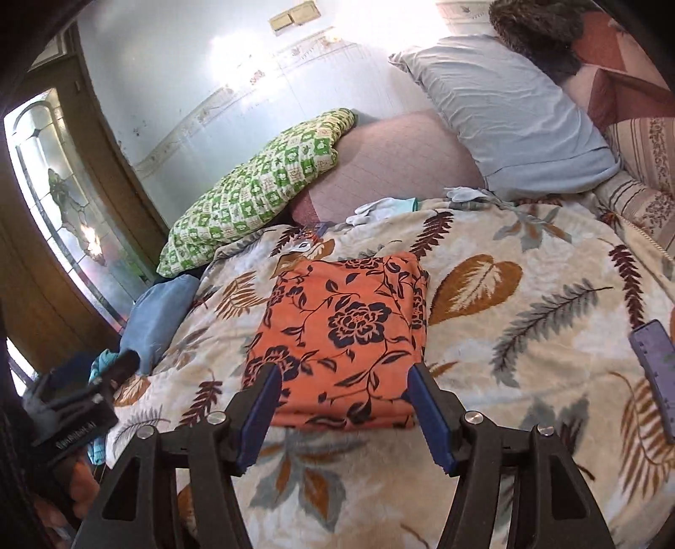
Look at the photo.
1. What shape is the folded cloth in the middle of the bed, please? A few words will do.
Roughly square
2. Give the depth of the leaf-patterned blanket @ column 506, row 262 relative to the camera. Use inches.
Around 13.8 inches.
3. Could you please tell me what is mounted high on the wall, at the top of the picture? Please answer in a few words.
A beige double light switch or wall plate
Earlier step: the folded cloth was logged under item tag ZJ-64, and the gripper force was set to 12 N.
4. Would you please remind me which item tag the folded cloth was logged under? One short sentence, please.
The folded cloth was logged under item tag ZJ-64.
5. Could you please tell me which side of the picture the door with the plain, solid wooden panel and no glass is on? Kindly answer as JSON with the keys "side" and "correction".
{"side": "left", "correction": "The door on the left is not solid wood; it has a decorative glass panel."}
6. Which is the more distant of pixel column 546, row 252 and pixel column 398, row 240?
Pixel column 398, row 240, by depth.
